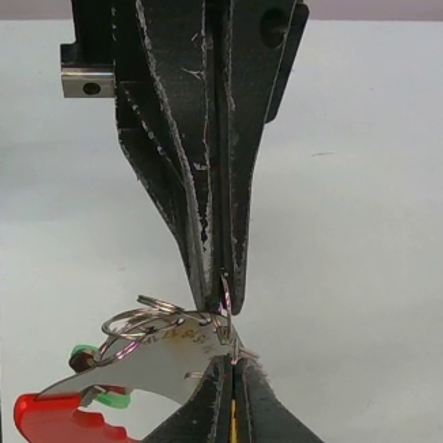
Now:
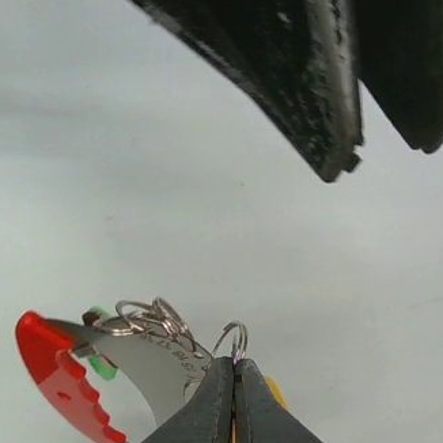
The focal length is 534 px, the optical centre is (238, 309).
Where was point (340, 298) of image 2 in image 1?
[363, 318]
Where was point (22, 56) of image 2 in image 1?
[35, 133]
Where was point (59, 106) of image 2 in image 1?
[71, 172]
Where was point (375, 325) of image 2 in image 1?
[403, 341]
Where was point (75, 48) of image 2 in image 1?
[83, 118]
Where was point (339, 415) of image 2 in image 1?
[374, 437]
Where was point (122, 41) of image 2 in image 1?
hidden
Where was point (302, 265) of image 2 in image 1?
[320, 290]
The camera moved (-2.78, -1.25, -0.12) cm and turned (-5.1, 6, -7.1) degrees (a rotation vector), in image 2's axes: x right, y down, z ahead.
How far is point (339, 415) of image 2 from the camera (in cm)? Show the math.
In image 1: (374, 437)
Lens distortion: small
Corrected for the turn = (374, 437) rotated by (5.1, -6, 7.1) degrees = (301, 398)
Parallax in x = 301 − 339 = -38 px
Pixels from centre = 301 − 238 = 63 px
Depth = (focal length × move right − pixels from centre × move ahead) / parallax = (534 × (-2.78) − 63 × (-0.12)) / (-38) = (-1484.52 − (-7.56)) / (-38) = -1476.96 / (-38) = 38.9 cm
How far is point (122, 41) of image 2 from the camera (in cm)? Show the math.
In image 1: hidden, so can't triangulate
Estimated depth ≈ 50.3 cm
